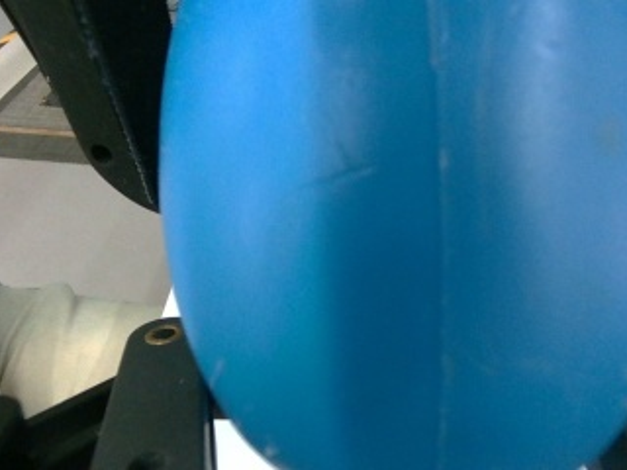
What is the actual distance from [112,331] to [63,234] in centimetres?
95.7

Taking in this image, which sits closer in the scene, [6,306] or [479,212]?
[479,212]

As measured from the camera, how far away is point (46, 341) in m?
0.378

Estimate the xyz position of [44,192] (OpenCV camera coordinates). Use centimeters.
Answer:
(-79.9, -12.5, 130.7)

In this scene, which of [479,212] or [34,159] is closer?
[479,212]

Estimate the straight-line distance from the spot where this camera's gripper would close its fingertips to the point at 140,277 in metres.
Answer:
1.076

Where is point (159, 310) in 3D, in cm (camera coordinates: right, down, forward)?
(-14.9, 7.4, 42.3)

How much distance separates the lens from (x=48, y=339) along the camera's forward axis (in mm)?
379

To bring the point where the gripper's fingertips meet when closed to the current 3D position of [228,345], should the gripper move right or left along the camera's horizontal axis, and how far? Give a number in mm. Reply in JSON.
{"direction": "left", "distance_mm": 26}

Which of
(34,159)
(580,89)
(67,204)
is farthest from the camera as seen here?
(34,159)

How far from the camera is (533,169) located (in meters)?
0.045

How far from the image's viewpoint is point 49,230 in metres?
1.210

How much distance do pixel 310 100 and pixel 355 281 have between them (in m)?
0.020

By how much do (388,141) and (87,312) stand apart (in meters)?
0.425

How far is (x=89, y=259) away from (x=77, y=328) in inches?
32.99

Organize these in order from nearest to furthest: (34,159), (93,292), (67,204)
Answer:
(93,292) < (67,204) < (34,159)

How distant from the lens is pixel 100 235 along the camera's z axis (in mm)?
1183

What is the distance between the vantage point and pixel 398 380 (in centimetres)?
5.1

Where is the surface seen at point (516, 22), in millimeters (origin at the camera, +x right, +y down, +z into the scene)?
(21, -22, 43)

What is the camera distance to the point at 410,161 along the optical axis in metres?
0.045

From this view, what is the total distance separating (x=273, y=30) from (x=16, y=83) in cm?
208.0

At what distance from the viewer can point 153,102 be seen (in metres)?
0.063

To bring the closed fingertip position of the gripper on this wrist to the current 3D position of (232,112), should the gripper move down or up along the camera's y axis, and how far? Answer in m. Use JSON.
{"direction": "up", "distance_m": 0.020}

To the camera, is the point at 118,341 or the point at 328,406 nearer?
the point at 328,406

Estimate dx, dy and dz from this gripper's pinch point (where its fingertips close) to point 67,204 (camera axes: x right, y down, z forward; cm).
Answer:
(-72.5, -9.4, 115.8)

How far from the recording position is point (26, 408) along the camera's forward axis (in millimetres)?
361

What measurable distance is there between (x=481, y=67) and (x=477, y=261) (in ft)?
0.068
